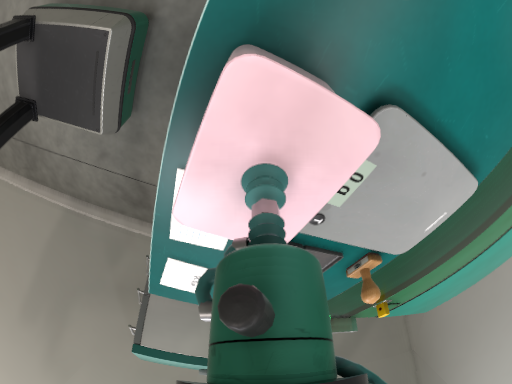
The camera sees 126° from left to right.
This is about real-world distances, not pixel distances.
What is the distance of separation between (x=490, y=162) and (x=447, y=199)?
0.314ft

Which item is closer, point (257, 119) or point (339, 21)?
point (257, 119)

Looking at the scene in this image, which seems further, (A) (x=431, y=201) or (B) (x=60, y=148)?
(B) (x=60, y=148)

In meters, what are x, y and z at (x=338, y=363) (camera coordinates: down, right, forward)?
(0.052, 0.025, 0.055)

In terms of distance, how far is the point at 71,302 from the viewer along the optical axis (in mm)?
918

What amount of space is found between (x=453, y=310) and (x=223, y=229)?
236.1cm

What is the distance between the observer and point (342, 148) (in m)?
0.107

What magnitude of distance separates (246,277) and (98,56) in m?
0.808

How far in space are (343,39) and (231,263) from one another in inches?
6.38

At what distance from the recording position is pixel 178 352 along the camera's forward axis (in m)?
0.478

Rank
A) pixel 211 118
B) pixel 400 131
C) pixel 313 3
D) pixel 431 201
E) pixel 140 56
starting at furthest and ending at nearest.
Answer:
pixel 140 56
pixel 431 201
pixel 400 131
pixel 313 3
pixel 211 118

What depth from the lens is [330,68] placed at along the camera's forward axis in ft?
0.496

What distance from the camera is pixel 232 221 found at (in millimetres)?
144

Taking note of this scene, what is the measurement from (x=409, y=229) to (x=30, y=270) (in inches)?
68.04

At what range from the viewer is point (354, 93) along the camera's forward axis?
0.164 metres

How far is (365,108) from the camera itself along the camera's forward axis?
172mm

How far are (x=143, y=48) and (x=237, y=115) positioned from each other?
3.091 feet

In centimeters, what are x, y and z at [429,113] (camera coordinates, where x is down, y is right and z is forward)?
(-7.4, 16.3, 16.8)

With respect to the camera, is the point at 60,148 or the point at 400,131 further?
the point at 60,148

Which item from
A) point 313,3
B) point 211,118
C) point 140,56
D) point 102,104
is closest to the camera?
point 211,118

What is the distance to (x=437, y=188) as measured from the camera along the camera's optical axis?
0.211 m

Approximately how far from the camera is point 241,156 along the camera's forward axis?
0.111 m

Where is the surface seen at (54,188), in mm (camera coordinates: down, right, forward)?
(-26, -1477, 1264)
